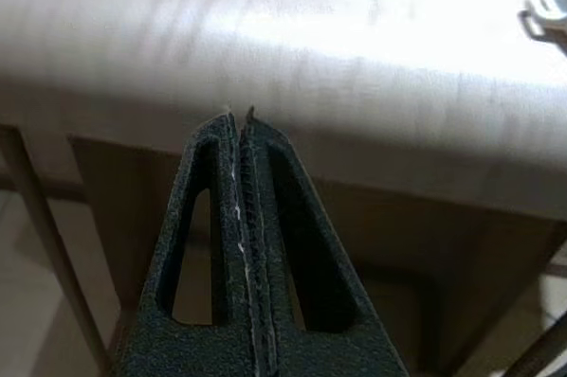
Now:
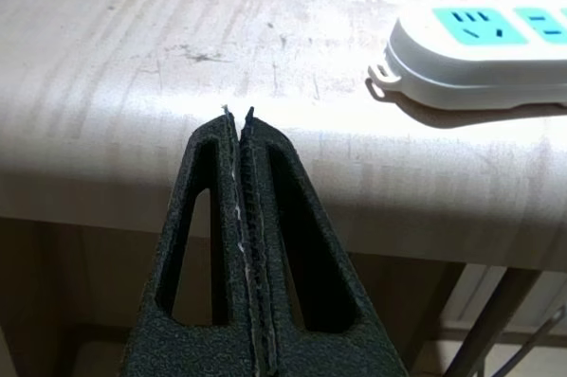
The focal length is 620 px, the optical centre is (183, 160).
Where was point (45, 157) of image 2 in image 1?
[151, 85]
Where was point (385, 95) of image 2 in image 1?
[544, 33]
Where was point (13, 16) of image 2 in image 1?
out of view
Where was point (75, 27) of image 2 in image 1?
out of view
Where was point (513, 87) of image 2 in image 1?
out of view
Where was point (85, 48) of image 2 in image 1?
out of view
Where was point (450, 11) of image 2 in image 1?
out of view
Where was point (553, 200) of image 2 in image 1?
out of view
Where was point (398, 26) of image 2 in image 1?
out of view
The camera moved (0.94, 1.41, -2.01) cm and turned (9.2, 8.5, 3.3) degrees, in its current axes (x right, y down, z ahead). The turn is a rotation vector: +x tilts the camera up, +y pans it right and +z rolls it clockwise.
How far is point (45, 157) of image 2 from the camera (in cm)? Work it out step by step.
In image 1: (151, 85)
Lens distortion: small
Without the rotation = (151, 85) rotated by (-9.2, -8.5, -3.3) degrees = (56, 189)
Shift in y = 189 - 157 = 32 px
Pixels from centre = 189 - 160 = 29 px
Depth = (focal length · move down - pixels from centre · move ahead) / shift = (620 · 1.41 - 29 · (-2.01)) / 32 = (874.2 - (-58.29)) / 32 = 932.49 / 32 = 29.1 cm
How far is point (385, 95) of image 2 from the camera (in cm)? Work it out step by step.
In image 1: (544, 33)
Lens distortion: small
Without the rotation = (544, 33) rotated by (-9.2, -8.5, -3.3) degrees = (420, 123)
Shift in x = 420 - 385 = 35 px
Pixels from centre = 420 - 183 = 237 px
Depth = (focal length · move right - pixels from centre · move ahead) / shift = (620 · 0.94 - 237 · (-2.01)) / 35 = (582.8 - (-476.37)) / 35 = 1059.17 / 35 = 30.3 cm
